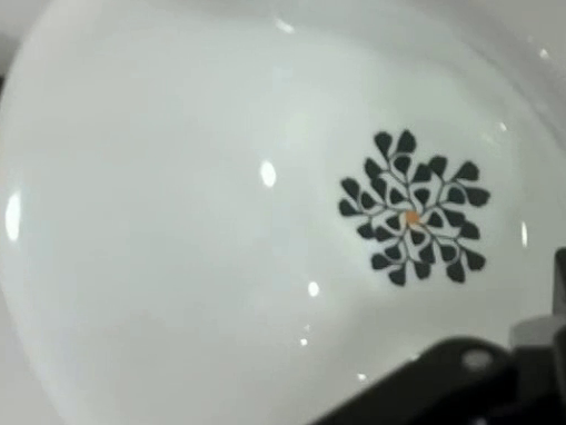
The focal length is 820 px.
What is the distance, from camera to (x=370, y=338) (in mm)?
213

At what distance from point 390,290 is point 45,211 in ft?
0.273

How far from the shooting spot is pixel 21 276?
203 mm

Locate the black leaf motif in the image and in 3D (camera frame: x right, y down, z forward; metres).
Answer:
(411, 217), at (0.032, 0.001, 0.202)

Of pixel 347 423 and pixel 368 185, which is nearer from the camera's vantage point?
pixel 347 423

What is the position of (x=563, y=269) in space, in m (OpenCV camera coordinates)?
(0.052, 0.011, 0.147)

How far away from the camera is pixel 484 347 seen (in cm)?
11.9

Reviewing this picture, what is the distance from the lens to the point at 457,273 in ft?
0.663

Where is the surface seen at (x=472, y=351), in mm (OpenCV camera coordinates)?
(28, 20, 117)

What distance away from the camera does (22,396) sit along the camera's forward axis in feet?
1.019

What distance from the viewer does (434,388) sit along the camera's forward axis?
0.110 meters

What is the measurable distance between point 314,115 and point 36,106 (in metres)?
0.060

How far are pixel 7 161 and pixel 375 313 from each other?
0.303 feet

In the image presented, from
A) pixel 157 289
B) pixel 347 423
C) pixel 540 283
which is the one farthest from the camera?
pixel 157 289

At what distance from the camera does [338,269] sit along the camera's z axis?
8.36 inches

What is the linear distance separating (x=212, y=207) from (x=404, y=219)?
4.7 centimetres

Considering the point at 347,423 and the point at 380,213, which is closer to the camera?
the point at 347,423

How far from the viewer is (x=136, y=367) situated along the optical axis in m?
0.212
